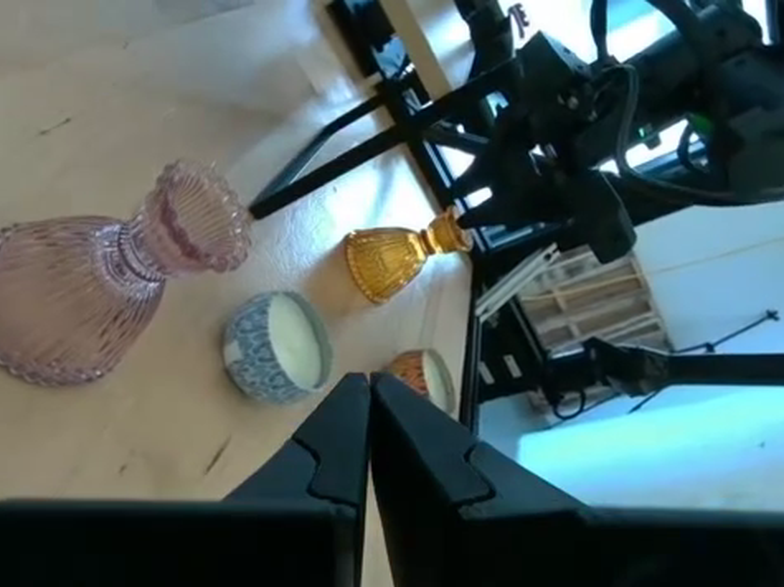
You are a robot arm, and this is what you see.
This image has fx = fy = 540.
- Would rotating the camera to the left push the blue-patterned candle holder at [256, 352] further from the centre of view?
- No
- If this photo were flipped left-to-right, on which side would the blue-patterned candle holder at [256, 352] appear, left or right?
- Right
